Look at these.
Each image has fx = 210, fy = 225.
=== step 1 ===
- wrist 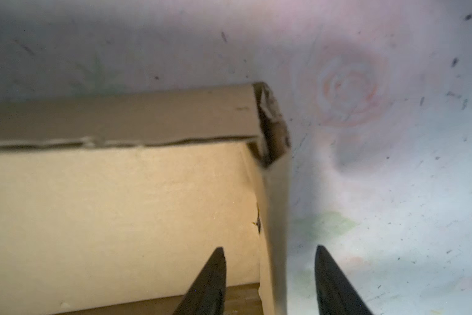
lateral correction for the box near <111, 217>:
left
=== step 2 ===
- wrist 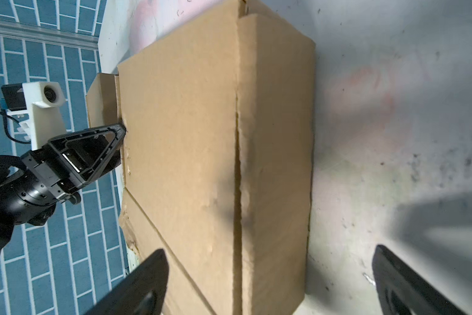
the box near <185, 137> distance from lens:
141 mm
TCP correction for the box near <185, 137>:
54 mm left; 25 mm up
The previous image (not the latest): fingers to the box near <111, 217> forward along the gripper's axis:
25 mm
